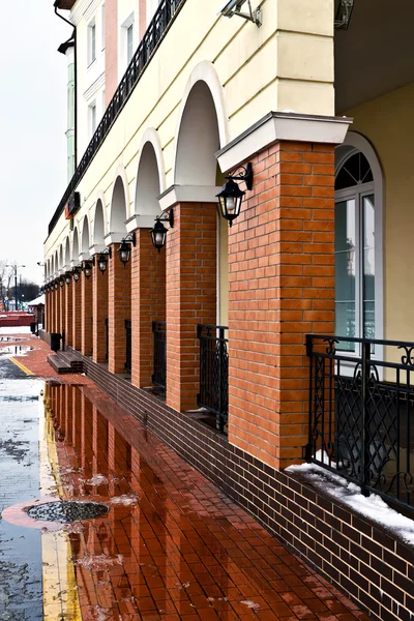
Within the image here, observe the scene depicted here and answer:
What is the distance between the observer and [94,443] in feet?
32.0

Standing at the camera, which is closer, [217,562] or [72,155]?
[217,562]

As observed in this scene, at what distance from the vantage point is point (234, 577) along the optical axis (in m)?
4.79

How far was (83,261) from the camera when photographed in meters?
20.1

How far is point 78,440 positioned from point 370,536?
21.5ft

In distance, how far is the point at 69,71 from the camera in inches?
1244

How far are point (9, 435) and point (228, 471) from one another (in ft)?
16.2

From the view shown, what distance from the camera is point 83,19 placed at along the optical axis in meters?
24.1

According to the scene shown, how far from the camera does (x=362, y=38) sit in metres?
7.11

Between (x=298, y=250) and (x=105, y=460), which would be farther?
(x=105, y=460)

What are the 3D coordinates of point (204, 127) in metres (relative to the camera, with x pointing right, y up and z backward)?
(-0.03, 2.18, -8.60)

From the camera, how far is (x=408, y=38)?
23.6 feet

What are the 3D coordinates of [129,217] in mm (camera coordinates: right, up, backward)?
(-1287, 1546, -12023)

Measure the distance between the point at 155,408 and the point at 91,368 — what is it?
8704mm

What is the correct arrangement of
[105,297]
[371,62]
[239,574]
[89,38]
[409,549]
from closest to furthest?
[409,549] → [239,574] → [371,62] → [105,297] → [89,38]

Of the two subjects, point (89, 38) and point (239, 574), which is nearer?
point (239, 574)

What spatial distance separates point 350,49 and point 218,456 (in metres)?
4.34

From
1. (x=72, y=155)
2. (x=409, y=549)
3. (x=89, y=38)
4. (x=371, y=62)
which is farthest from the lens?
(x=72, y=155)

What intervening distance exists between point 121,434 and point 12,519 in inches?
170

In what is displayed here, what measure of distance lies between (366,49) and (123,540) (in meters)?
5.35

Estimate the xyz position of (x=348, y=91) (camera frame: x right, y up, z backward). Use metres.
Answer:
(1.73, 2.69, -8.84)

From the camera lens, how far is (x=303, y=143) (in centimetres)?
539

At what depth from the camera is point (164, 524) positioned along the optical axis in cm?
597
